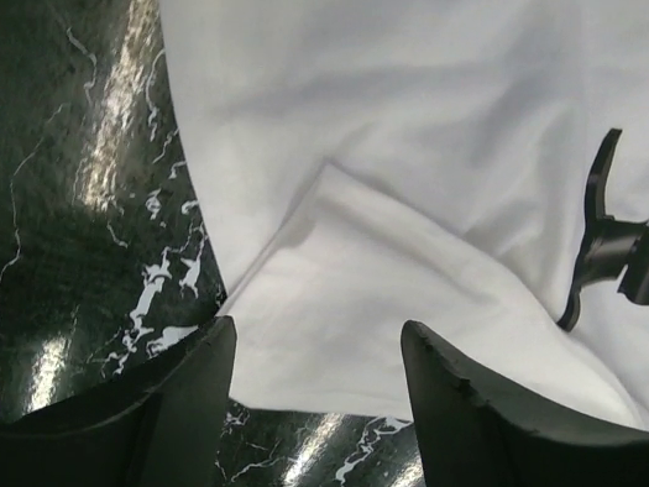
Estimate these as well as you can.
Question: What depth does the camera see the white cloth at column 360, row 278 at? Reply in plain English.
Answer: The white cloth at column 360, row 278 sits 23.7 cm from the camera.

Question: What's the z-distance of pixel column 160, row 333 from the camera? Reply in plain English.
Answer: The distance from the camera to pixel column 160, row 333 is 24.2 cm.

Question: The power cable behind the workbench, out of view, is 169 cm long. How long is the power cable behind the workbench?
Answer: The power cable is 169 cm long.

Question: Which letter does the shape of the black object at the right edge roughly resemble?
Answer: A sideways T

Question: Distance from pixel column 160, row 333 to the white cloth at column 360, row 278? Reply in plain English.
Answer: The estimated distance from pixel column 160, row 333 to the white cloth at column 360, row 278 is 10.5 cm.

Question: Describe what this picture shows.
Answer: A partly folded white cloth lies on a shiny, dark green marble-patterned surface, with open black gripper jaws at the bottom and another black object at the right edge.

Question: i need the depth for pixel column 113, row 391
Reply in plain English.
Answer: From the lens, pixel column 113, row 391 is about 8.6 cm away.

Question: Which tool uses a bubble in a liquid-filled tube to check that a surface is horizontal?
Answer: A spirit level

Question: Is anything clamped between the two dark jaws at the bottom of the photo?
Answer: No, the jaws are open and nothing is clamped between them.

